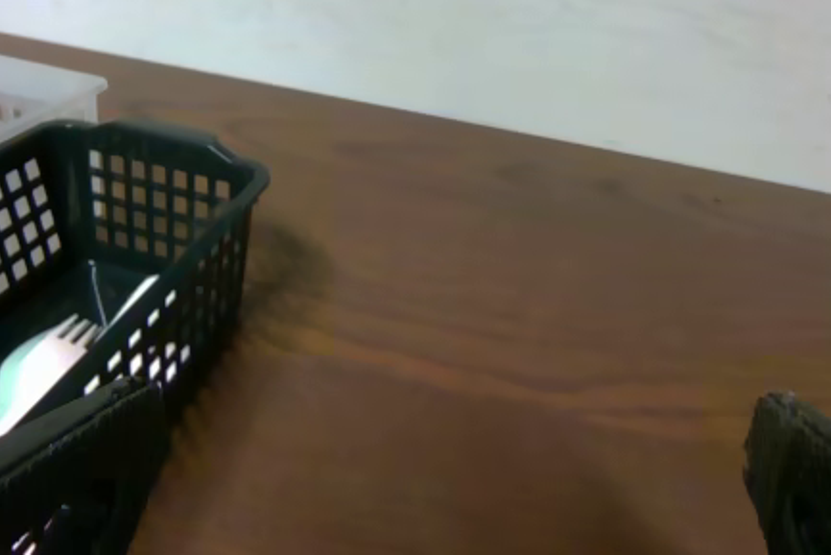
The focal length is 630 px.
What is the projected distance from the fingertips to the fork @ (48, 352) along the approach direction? about 15.6 cm
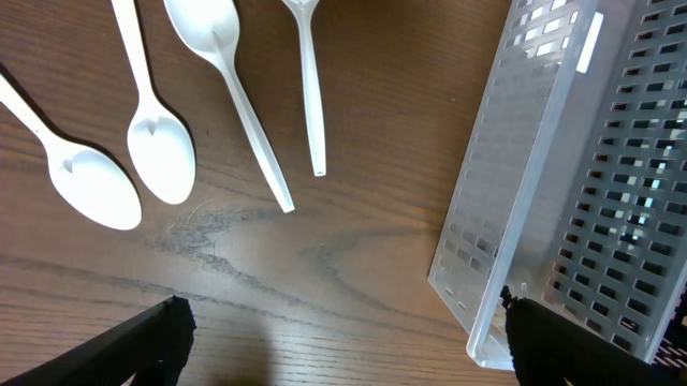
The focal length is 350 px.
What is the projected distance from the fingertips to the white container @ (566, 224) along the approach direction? about 17.8 cm
